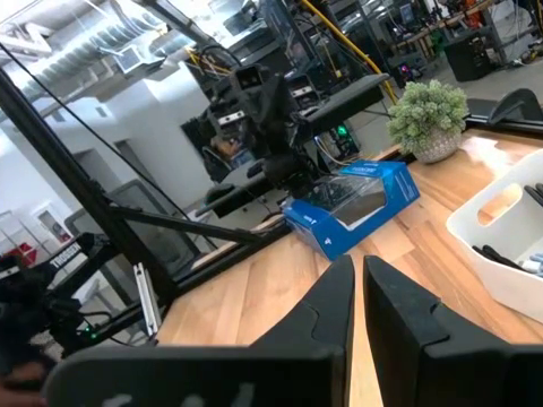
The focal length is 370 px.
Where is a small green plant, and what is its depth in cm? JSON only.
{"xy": [431, 107], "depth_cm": 61.2}
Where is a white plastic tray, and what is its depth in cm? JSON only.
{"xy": [524, 233], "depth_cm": 35.2}
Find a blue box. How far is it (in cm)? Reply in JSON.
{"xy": [355, 199], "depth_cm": 56.7}
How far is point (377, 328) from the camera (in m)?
0.09
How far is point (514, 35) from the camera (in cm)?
443.8
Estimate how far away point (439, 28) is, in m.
5.01
